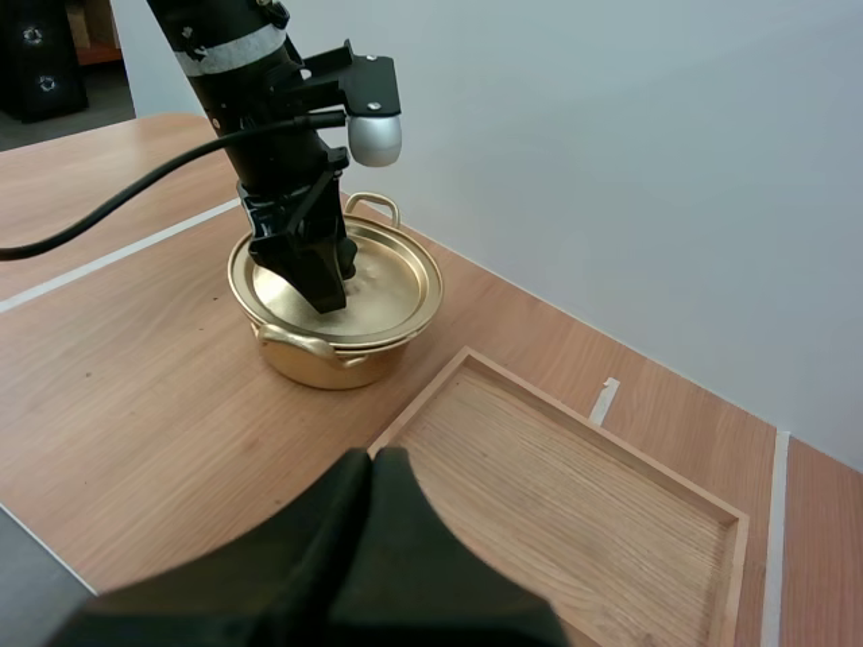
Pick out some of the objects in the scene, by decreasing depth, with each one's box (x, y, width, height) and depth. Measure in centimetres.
1. gold pot: [228, 193, 216, 197], 42.2 cm
2. wooden tray: [369, 348, 379, 299], 36.8 cm

